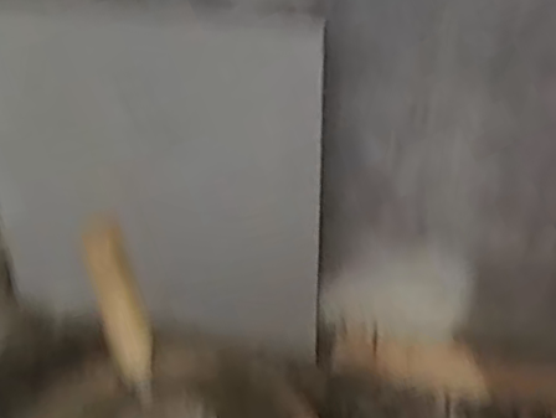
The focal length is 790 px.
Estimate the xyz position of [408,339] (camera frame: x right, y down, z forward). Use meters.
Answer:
(0.147, 0.146, 0.881)

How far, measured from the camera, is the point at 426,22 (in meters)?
0.703

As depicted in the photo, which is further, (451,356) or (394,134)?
(451,356)

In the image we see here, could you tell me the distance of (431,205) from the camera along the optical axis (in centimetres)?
80.3

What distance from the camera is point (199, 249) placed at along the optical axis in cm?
79.8

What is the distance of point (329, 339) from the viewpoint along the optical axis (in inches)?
34.61

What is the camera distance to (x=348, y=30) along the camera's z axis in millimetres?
721

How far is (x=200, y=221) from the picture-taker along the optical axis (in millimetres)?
786

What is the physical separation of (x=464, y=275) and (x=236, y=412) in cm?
31.8

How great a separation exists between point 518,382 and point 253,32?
1.555 feet

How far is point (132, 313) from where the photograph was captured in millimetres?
602

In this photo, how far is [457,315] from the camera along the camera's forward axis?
2.872 feet

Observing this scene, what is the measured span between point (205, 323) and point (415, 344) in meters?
0.238

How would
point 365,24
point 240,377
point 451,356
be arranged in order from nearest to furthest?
1. point 240,377
2. point 365,24
3. point 451,356

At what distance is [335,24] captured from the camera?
28.68 inches

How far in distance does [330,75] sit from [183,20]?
146 mm

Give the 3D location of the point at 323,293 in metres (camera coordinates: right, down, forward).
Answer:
(0.049, 0.092, 0.856)

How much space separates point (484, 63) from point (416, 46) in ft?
0.208

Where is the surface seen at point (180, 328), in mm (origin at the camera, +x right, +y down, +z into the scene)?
(-103, 126, 825)

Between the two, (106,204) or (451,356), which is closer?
(106,204)

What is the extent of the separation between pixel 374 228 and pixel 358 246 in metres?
0.027

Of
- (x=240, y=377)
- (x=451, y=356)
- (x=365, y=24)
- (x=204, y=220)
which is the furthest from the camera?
(x=451, y=356)

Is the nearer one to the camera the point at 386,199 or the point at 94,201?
the point at 94,201
